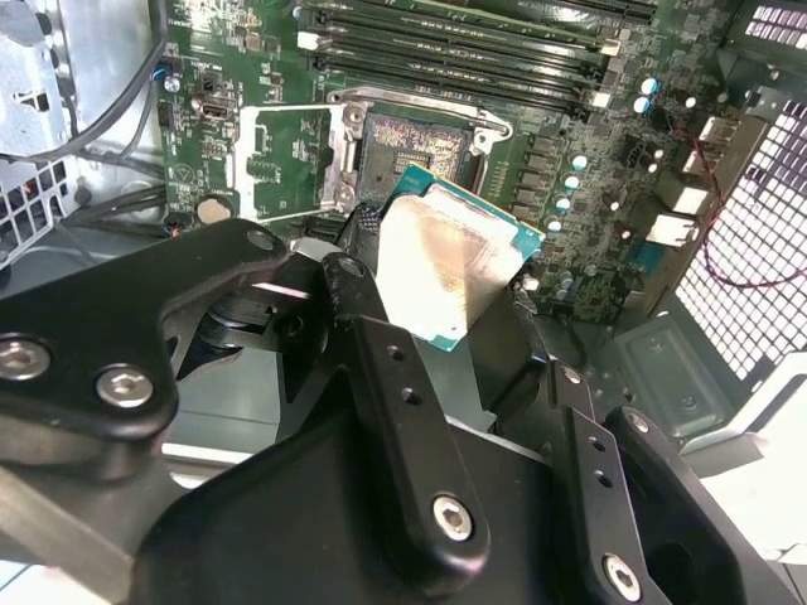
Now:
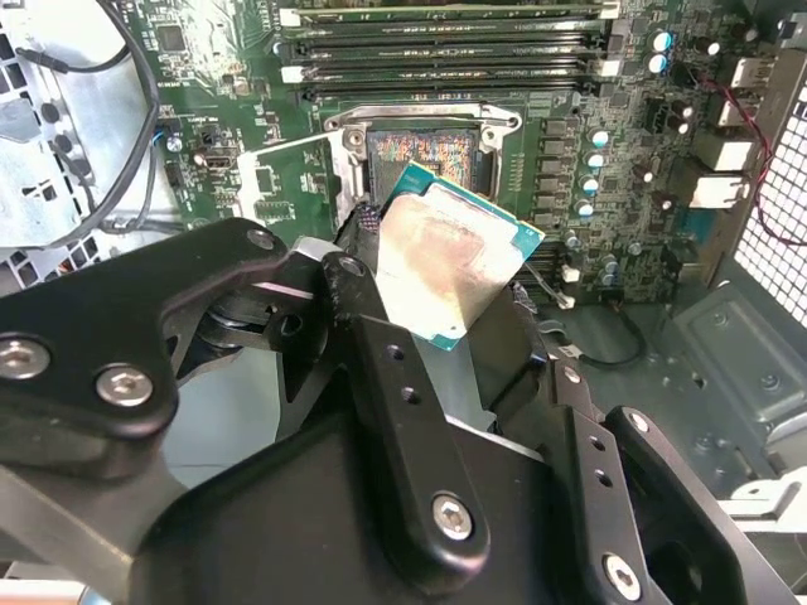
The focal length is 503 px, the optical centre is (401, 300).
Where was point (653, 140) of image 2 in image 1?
[625, 173]
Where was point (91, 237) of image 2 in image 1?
[61, 161]
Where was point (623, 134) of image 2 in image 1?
[600, 162]
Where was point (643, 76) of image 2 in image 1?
[627, 113]
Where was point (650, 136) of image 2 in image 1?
[622, 169]
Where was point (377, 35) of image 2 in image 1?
[396, 22]
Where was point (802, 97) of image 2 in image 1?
[755, 160]
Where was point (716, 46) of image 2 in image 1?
[693, 100]
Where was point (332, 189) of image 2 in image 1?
[322, 161]
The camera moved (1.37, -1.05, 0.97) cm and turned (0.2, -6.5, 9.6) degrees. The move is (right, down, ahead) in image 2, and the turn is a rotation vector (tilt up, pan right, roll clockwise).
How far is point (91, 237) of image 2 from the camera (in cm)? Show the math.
Match in image 1: (61, 161)
Lens distortion: small
Without the rotation = (61, 161) rotated by (-0.2, 6.5, -9.6) degrees = (122, 222)
Shift in x = 122 - 91 = 31 px
Pixels from centre = 122 - 401 = -279 px
Depth = (focal length * move right - pixels from centre * move ahead) / shift = (503 * 1.37 - (-279) * 0.97) / 31 = (689.11 - (-270.63)) / 31 = 959.74 / 31 = 31.0 cm
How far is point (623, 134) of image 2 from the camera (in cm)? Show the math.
Match in image 1: (600, 162)
Lens distortion: small
Without the rotation = (600, 162) rotated by (-0.2, 6.5, -9.6) degrees = (641, 119)
Shift in x = 641 - 623 = 18 px
Pixels from centre = 641 - 401 = 240 px
Depth = (focal length * move right - pixels from centre * move ahead) / shift = (503 * 1.37 - 240 * 0.97) / 18 = (689.11 - 232.8) / 18 = 456.31 / 18 = 25.4 cm
